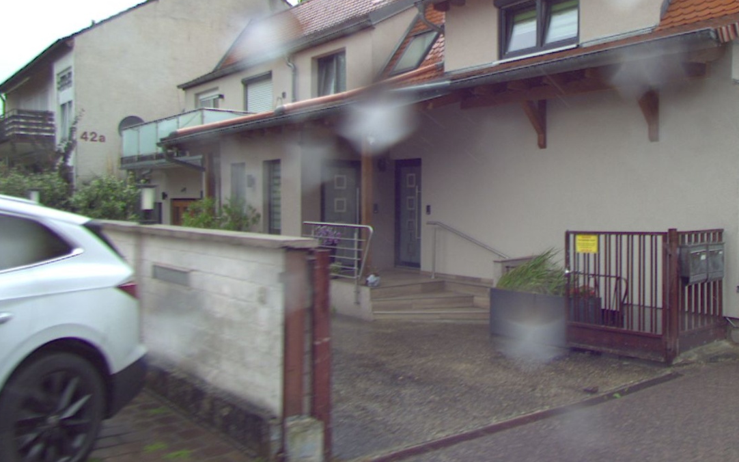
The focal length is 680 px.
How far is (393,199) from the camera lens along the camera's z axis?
1268 cm

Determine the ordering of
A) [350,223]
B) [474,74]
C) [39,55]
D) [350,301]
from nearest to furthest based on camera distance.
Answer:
[474,74]
[350,301]
[350,223]
[39,55]

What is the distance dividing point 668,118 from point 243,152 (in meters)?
8.17

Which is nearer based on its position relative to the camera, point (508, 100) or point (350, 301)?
point (508, 100)

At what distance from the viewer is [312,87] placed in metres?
16.5

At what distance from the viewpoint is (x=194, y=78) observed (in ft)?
83.2

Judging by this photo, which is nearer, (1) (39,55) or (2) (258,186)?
(2) (258,186)

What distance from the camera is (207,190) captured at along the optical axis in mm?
15401

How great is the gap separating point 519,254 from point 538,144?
5.32ft

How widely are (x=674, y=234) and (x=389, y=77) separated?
863 centimetres

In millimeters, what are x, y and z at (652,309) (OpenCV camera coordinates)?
(3563, 963, 8210)

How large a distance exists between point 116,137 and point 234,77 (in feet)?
20.3

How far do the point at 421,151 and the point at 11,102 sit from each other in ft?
91.0

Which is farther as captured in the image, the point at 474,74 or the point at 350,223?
the point at 350,223

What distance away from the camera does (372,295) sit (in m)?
10.2

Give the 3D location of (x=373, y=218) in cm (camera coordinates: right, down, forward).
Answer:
(10, -23, 1249)

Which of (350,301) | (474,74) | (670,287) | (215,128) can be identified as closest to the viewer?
(670,287)

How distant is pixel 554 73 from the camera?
8.46m

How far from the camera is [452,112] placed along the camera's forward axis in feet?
36.7

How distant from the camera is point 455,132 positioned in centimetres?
1112

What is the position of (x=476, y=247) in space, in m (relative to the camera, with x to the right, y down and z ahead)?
(1.73, 0.26, 10.83)

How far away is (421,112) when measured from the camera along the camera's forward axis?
11824 mm

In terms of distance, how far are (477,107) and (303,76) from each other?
755 cm
